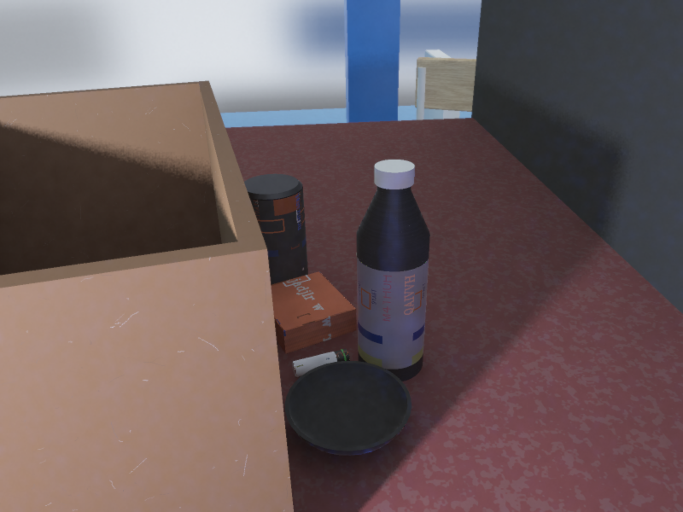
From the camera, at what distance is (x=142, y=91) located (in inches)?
20.63

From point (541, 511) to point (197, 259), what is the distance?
0.951 ft

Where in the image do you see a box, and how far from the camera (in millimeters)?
(310, 312), 523 millimeters

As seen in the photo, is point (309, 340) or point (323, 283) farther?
point (323, 283)

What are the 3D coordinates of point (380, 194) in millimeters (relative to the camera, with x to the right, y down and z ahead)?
(29, -47, 414)

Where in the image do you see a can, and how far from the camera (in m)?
[281,224], 0.551 m

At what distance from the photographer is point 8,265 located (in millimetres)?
565

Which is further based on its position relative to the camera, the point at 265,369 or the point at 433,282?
the point at 433,282

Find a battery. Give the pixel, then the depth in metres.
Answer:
(318, 361), 0.481 metres

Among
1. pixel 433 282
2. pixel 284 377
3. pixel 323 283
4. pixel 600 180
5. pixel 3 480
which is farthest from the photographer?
pixel 600 180

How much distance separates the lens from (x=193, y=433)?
25.5cm

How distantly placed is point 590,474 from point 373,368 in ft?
0.574

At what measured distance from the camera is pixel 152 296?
0.218 metres

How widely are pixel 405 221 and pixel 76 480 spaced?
26.6 cm

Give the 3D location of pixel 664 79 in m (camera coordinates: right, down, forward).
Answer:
(0.331, -0.181, 0.562)

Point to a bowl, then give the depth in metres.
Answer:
(347,407), 0.443 metres

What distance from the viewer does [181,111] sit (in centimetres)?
54.2

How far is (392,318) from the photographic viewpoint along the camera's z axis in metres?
0.442

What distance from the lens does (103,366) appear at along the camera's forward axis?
226mm

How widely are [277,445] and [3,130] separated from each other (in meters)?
0.422

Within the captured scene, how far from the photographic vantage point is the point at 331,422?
1.407ft
